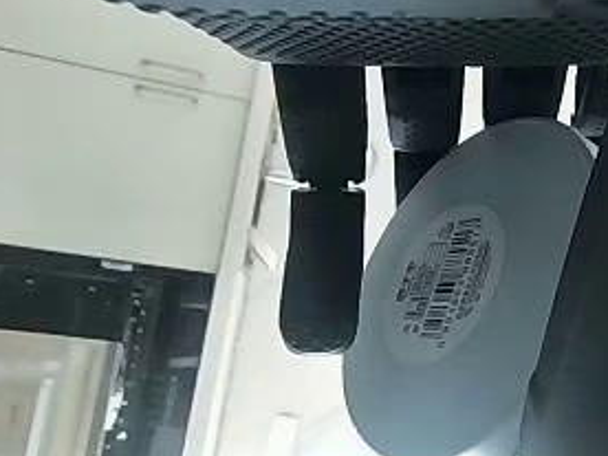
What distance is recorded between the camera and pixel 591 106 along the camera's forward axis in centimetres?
13.0

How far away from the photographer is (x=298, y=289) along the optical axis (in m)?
0.16

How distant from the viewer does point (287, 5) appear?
68mm

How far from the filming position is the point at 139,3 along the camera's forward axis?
7.1 centimetres

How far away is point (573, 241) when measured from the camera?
0.07 m

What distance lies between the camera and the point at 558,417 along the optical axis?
0.07m

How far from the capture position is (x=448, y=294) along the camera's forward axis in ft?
0.38
